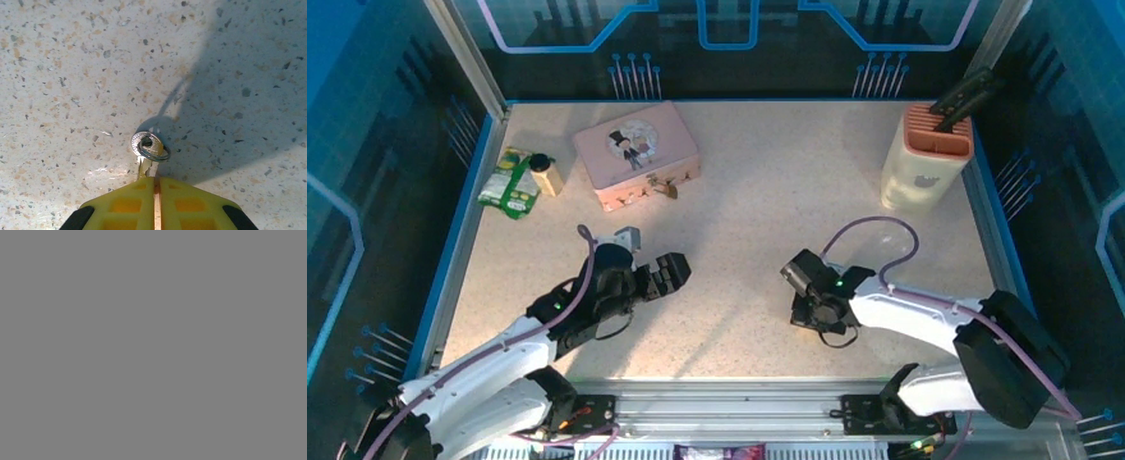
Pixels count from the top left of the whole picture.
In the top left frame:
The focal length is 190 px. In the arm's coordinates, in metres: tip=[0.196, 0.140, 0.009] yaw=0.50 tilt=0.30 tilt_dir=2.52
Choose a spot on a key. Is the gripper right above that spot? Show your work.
Key: at (144, 145)
Spot straight below the gripper: (157, 185)
Offset right in the picture ≈ -0.005 m
Offset up in the picture ≈ 0.021 m
Picture right, in the arm's axes = (cos(yaw), sin(yaw)) = (cos(0.50), sin(0.50)) = (0.878, 0.479)
Picture up, in the arm's axes = (-sin(yaw), cos(yaw)) = (-0.479, 0.878)
Move = offset right × picture right + offset up × picture up = -0.005 × (0.878, 0.479) + 0.021 × (-0.479, 0.878) = (-0.014, 0.016) m
New position = tip + move = (0.196, 0.140) + (-0.014, 0.016) = (0.182, 0.156) m
Length of the move = √((-0.014)² + 0.016²) = 0.021 m
Lined up (within 0.02 m)? 0.021 ≥ 0.02, so no
